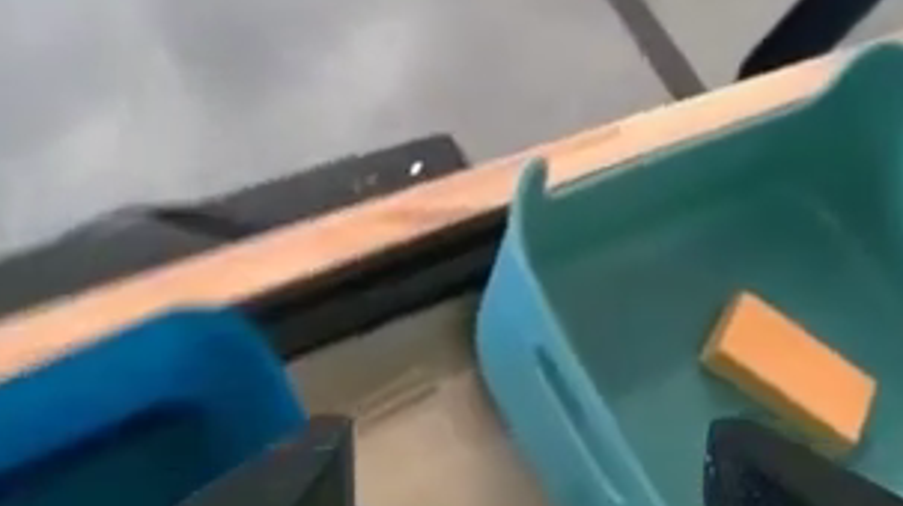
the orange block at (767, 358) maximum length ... 6 centimeters.
